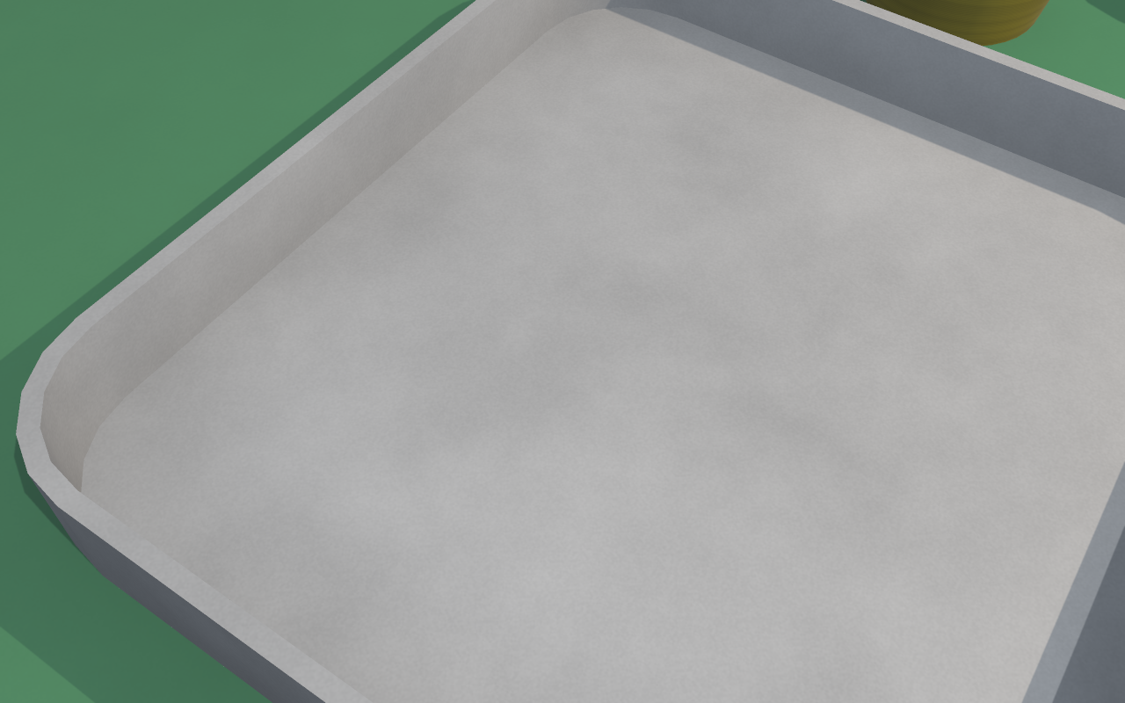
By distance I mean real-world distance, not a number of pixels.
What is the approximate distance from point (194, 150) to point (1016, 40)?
0.267 metres

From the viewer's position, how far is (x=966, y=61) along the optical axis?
321mm

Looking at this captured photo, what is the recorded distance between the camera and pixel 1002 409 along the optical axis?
273mm

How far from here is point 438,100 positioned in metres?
0.328

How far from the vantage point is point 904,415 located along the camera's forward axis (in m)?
0.271

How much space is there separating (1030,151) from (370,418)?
0.681 feet

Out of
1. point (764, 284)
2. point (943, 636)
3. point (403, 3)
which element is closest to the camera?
point (943, 636)

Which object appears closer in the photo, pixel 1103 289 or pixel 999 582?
pixel 999 582

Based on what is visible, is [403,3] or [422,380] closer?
[422,380]

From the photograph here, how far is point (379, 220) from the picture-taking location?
0.310m

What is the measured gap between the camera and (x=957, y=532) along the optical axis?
9.90 inches

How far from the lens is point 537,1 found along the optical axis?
0.351m

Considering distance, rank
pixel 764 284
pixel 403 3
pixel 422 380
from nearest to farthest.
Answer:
1. pixel 422 380
2. pixel 764 284
3. pixel 403 3

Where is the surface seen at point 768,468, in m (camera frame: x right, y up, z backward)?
(0.048, -0.027, -0.261)

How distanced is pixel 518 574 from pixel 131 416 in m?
0.102

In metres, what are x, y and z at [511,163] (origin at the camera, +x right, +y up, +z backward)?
(-0.015, 0.055, -0.325)

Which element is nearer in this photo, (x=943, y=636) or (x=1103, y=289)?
(x=943, y=636)

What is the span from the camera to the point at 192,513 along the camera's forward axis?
25.1cm

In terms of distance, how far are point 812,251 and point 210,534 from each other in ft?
0.563

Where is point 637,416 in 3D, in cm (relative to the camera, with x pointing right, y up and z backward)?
(1.8, -1.6, -27.0)

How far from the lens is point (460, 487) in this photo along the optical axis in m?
0.256

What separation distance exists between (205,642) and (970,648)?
0.159 meters
